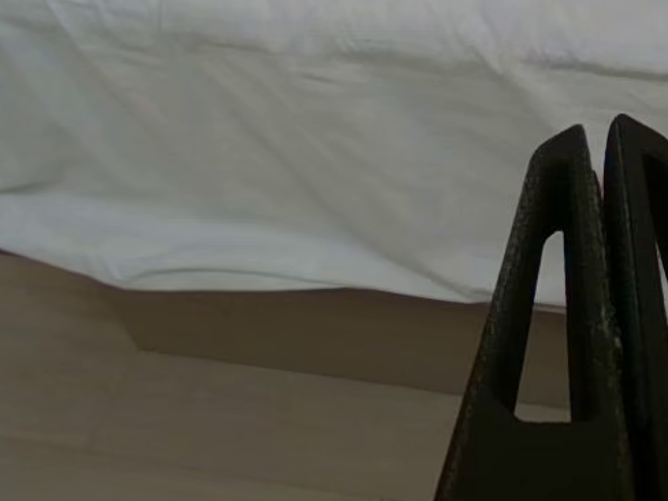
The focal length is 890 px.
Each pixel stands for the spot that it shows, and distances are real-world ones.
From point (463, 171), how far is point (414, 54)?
0.094 metres

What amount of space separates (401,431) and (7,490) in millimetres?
421

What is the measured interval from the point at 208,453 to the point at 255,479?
0.064 metres

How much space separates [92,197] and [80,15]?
0.624 ft

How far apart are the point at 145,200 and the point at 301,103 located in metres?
0.211

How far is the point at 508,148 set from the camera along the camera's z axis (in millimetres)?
595

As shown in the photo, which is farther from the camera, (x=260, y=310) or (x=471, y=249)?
(x=260, y=310)

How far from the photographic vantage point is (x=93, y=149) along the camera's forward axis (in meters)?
0.759

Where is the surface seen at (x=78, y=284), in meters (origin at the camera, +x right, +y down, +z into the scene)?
(-0.306, 0.039, 1.203)

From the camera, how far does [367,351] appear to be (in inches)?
39.96

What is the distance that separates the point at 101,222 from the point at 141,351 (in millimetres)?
346

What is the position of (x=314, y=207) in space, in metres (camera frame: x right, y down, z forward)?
(-0.012, -0.034, 0.706)

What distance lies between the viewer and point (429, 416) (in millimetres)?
986

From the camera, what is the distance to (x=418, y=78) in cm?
58.6

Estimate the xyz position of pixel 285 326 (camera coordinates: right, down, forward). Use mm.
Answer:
(-48, 83, 1033)

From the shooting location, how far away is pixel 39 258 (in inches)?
32.08

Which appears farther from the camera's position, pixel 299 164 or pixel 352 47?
pixel 299 164

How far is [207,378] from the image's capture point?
3.543 ft

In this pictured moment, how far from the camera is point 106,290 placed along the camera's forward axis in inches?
44.18

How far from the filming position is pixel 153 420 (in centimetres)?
106.1

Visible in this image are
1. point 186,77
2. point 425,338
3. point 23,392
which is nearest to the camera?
point 186,77

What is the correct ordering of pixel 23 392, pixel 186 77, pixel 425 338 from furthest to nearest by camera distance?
pixel 23 392 > pixel 425 338 > pixel 186 77

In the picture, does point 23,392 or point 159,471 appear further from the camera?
point 23,392
